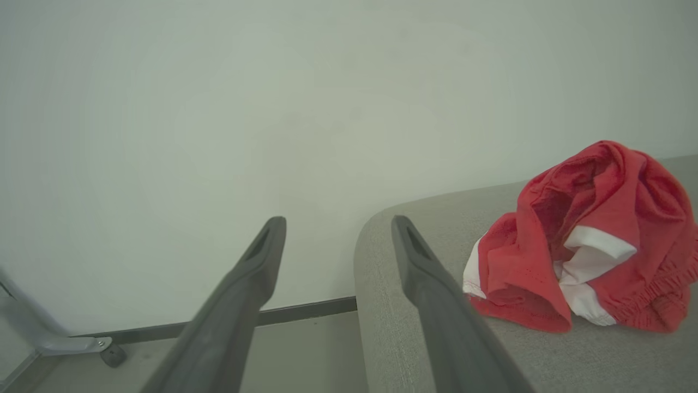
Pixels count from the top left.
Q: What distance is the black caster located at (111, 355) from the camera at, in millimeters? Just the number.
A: 656
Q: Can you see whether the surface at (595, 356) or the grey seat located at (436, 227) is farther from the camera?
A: grey seat located at (436, 227)
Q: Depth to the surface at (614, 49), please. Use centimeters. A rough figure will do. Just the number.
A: 44
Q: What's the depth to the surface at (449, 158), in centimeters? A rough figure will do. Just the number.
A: 52
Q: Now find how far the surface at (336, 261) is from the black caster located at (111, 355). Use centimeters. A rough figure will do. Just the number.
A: 63
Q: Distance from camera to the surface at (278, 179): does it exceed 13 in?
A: Yes.
